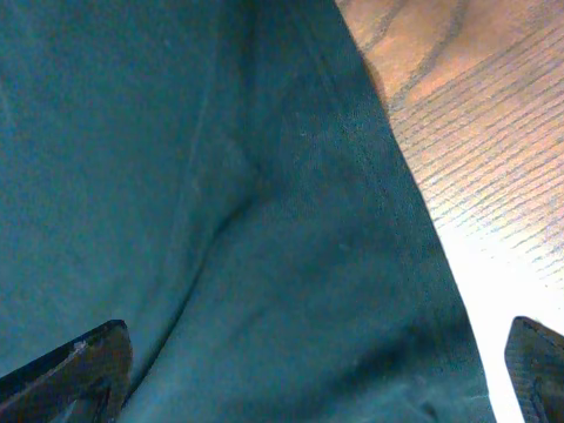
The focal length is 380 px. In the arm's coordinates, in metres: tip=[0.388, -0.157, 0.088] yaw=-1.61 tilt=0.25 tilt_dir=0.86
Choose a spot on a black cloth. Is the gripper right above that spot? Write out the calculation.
Black cloth: pixel (181, 195)
Spot straight below the gripper: (355, 229)
Error right in the picture ~ -0.093 m
Error up in the picture ~ 0.012 m
Picture right, in the arm's axes = (cos(yaw), sin(yaw)) = (cos(-1.61), sin(-1.61)) = (-0.039, -0.999)
Picture up, in the arm's axes = (-sin(yaw), cos(yaw)) = (0.999, -0.039)
Move = error right * picture right + error up * picture up = -0.093 * (-0.039, -0.999) + 0.012 * (0.999, -0.039) = (0.016, 0.092) m
New position = tip + move = (0.388, -0.157) + (0.016, 0.092) = (0.404, -0.065) m
Length of the move = sqrt(0.016**2 + 0.092**2) = 0.093 m
Lined up (within 0.02 m)? 0.093 >= 0.02, so no
